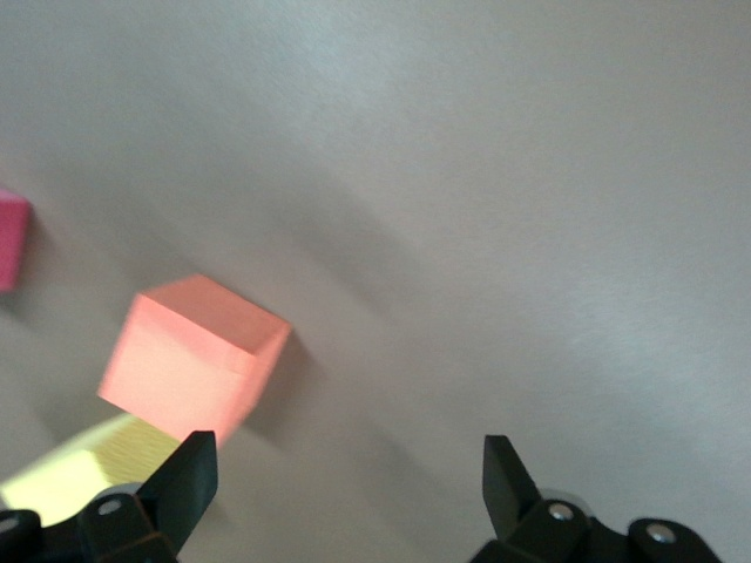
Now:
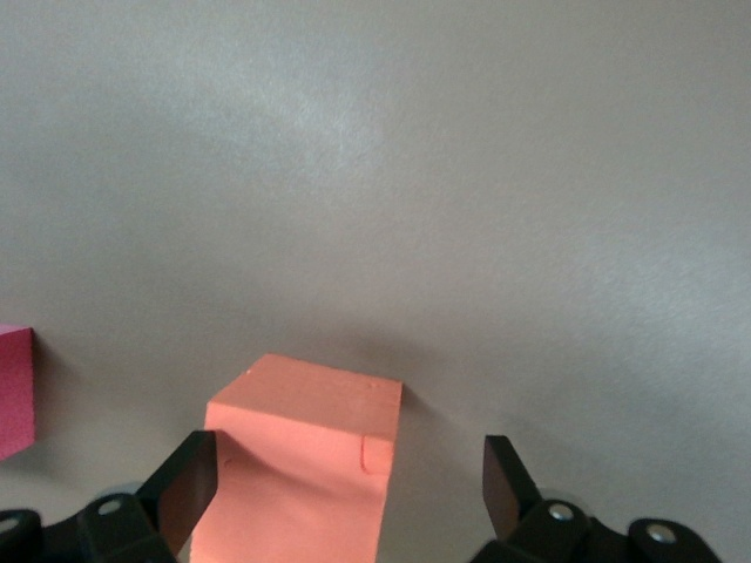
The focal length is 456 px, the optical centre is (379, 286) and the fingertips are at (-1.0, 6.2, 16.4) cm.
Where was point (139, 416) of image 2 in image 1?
[92, 290]
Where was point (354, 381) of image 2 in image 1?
[253, 312]
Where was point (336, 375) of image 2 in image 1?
[243, 305]
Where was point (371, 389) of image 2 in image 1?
[261, 321]
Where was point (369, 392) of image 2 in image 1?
[258, 322]
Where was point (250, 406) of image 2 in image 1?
[170, 306]
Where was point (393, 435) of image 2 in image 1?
[259, 354]
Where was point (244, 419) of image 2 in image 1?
[163, 312]
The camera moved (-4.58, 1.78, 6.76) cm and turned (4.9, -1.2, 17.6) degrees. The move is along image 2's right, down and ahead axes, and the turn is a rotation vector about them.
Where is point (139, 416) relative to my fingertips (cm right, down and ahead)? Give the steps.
Same point in image 1: (92, 290)
Lens distortion: small
Corrected for the turn = (92, 290) rotated by (-4.9, 1.2, -17.6) degrees = (122, 414)
Shift in x = 122 - 139 = -17 px
Pixels from centre = 122 - 379 = -257 px
Depth = (focal length * move right - pixels from centre * move ahead) / shift = (456 * (-4.58) - (-257) * 6.76) / (-17) = (-2088.48 - (-1737.32)) / (-17) = -351.16 / (-17) = 20.7 cm
Right of the camera ≈ -11.1 cm
Down from the camera ≈ 6.0 cm
Offset = (right, down, depth) - fingertips = (-11.1, 6.0, 20.7) - (-1.0, 6.2, 16.4) = (-10.1, -0.2, 4.3) cm
Between the fingers? no
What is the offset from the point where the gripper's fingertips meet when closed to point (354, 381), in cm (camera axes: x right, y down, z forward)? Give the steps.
Same point in image 1: (253, 312)
Lens distortion: small
Corrected for the turn = (253, 312) rotated by (-4.9, 1.2, -17.6) degrees = (281, 386)
Shift in x = 281 - 354 = -73 px
Pixels from centre = 281 - 379 = -98 px
Depth = (focal length * move right - pixels from centre * move ahead) / shift = (456 * (-4.58) - (-98) * 6.76) / (-73) = (-2088.48 - (-662.48)) / (-73) = -1426 / (-73) = 19.5 cm
Right of the camera = (x - centre x) * depth / focal length = (354 - 379) * 19.5 / 456 = -1.1 cm
Down from the camera = (y - centre y) * depth / focal length = (381 - 286) * 19.5 / 456 = 4.1 cm
Offset = (right, down, depth) - fingertips = (-1.1, 4.1, 19.5) - (-1.0, 6.2, 16.4) = (-0.1, -2.1, 3.1) cm
Between the fingers? no
